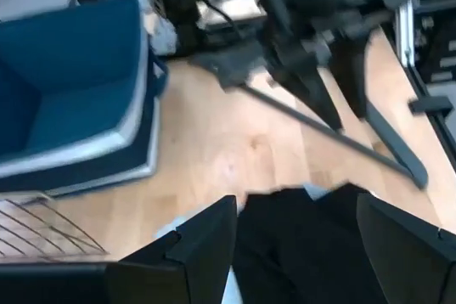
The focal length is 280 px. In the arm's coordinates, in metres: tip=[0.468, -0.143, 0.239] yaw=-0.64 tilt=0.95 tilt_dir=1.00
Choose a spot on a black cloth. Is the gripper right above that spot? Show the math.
Black cloth: pixel (302, 266)
Spot straight below the gripper: (299, 288)
Error right in the image ≈ 0.004 m
Error up in the image ≈ 0.021 m
Image right, in the arm's axes = (cos(yaw), sin(yaw)) = (cos(-0.64), sin(-0.64)) = (0.802, -0.597)
Image up, in the arm's axes = (-sin(yaw), cos(yaw)) = (0.597, 0.802)
Move = error right · image right + error up · image up = 0.004 · (0.802, -0.597) + 0.021 · (0.597, 0.802) = (0.016, 0.014) m
Goal = tip + move = (0.468, -0.143) + (0.016, 0.014) = (0.484, -0.129) m
Distance to move = √(0.016² + 0.014²) = 0.021 m
Lined up (within 0.02 m)? 0.021 ≥ 0.02, so no
